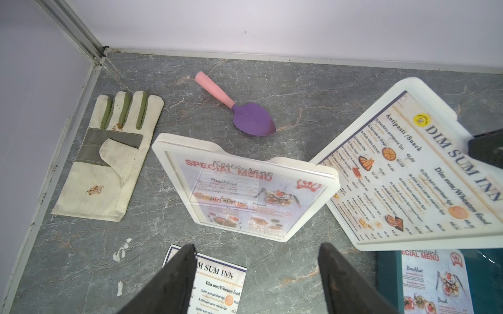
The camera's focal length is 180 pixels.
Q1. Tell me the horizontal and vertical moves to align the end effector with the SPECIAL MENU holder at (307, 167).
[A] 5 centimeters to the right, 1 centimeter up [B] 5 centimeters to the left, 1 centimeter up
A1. A

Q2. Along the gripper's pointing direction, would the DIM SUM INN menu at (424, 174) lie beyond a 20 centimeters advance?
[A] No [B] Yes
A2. A

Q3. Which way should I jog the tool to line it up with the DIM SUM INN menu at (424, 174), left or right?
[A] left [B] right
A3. B

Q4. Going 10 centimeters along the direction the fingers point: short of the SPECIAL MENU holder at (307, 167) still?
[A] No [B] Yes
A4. A

